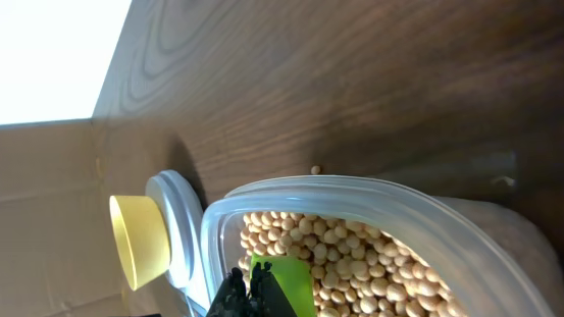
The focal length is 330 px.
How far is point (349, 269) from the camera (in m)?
0.144
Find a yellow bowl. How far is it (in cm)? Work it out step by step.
Position in the image: (137, 218)
Edge pixels: (132, 195), (150, 279)
Apparent span = sqrt((150 - 132)^2 + (279 - 195)^2) = 86 px
Actual span: about 10.0 cm
Distance from the camera = focal length * actual span / apparent span = 330 * 10.0 / 86 = 38.4 cm
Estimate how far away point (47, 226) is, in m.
1.026
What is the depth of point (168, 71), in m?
0.399
